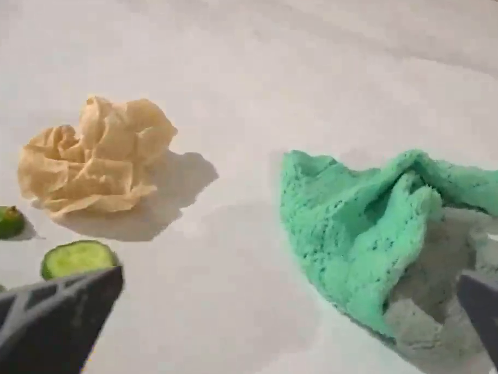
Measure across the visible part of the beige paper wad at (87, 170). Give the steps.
Real size ≈ 7.4 cm
Opposite edges: (36, 207), (165, 115)
Size in the image = √((165 − 36)² + (207 − 115)²) = 158 px
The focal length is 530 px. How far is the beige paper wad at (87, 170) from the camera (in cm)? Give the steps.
Depth = focal length × real size / size in the image = 530 × 7.4 / 158 = 24.8 cm
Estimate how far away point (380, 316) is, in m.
0.189
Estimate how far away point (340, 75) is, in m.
0.425
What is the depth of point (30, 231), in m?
0.217
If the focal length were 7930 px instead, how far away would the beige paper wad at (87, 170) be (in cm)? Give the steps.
Depth = focal length × real size / size in the image = 7930 × 7.4 / 158 = 371.4 cm
